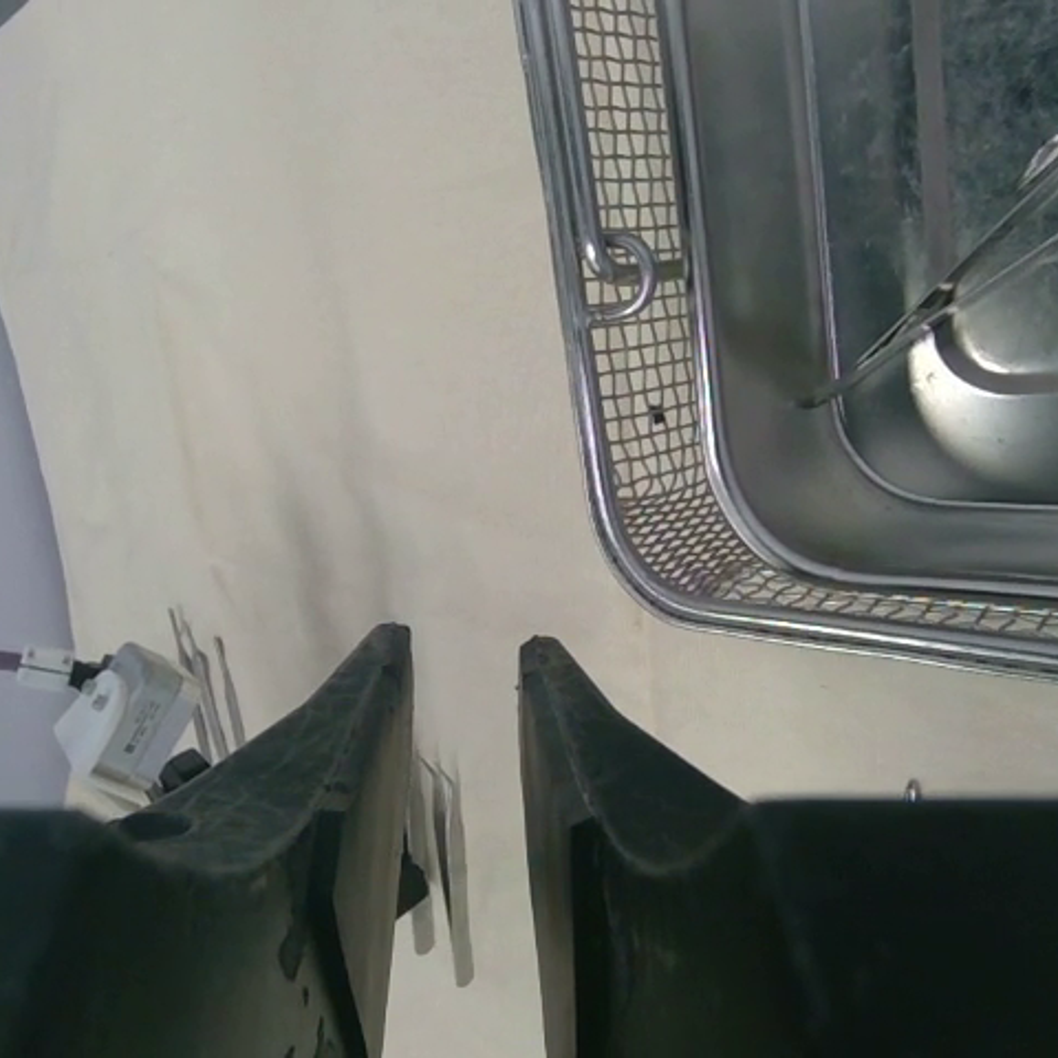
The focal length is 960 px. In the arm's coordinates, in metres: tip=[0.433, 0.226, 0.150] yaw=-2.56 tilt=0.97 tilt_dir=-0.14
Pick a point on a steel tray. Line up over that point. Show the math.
Steel tray: at (702, 530)
Where the gripper would land: (738, 554)
Offset right in the image ≈ -0.009 m
Offset up in the image ≈ 0.003 m
Image right, in the arm's axes = (cos(yaw), sin(yaw)) = (cos(-2.56), sin(-2.56)) = (-0.836, -0.549)
Image up, in the arm's axes = (-sin(yaw), cos(yaw)) = (0.549, -0.836)
Move = offset right · image right + offset up · image up = -0.009 · (-0.836, -0.549) + 0.003 · (0.549, -0.836) = (0.009, 0.002) m
New position = tip + move = (0.433, 0.226) + (0.009, 0.002) = (0.442, 0.228) m
Length of the move = √(0.009² + 0.002²) = 0.009 m
Already lined up (within 0.02 m)? 0.009 < 0.02, so yes
